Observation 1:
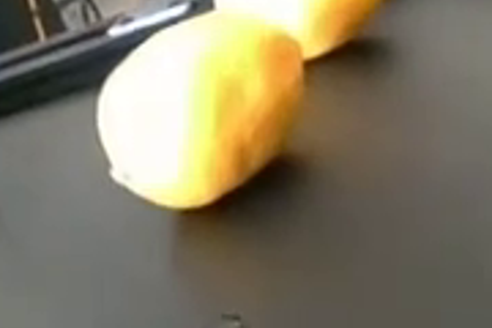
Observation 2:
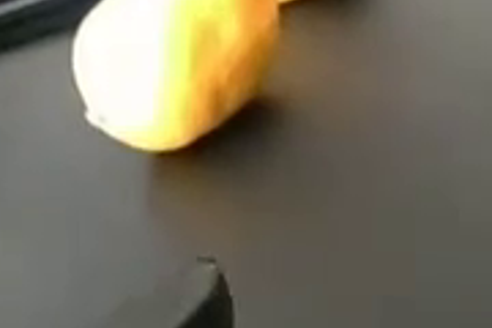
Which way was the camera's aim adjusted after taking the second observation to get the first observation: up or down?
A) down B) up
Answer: B
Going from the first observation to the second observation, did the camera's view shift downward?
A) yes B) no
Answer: A
